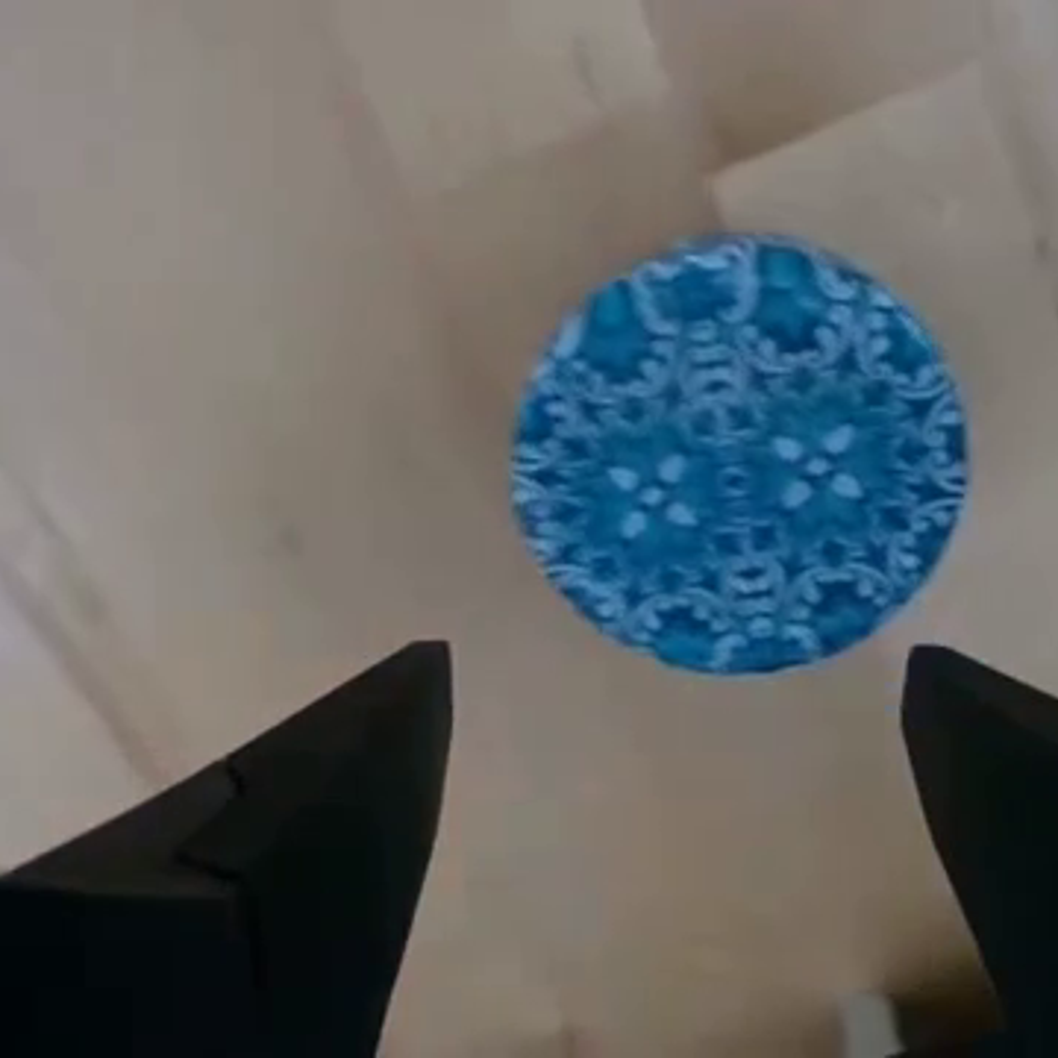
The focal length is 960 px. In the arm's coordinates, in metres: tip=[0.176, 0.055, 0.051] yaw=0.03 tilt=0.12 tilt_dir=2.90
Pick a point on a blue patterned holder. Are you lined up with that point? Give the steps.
Blue patterned holder: pixel (742, 442)
Spot straight below the gripper: (695, 593)
Error right in the picture ≈ 0.005 m
Error up in the picture ≈ 0.022 m
Picture right, in the arm's axes = (cos(yaw), sin(yaw)) = (cos(0.03), sin(0.03)) = (1.000, 0.030)
Picture up, in the arm's axes = (-sin(yaw), cos(yaw)) = (-0.030, 1.000)
Move = error right * picture right + error up * picture up = 0.005 * (1.000, 0.030) + 0.022 * (-0.030, 1.000) = (0.004, 0.022) m
Goal = tip + move = (0.176, 0.055) + (0.004, 0.022) = (0.180, 0.077) m
Distance to move = sqrt(0.004^2 + 0.022^2) = 0.022 m
Lined up (within 0.02 m)? 0.022 >= 0.02, so no
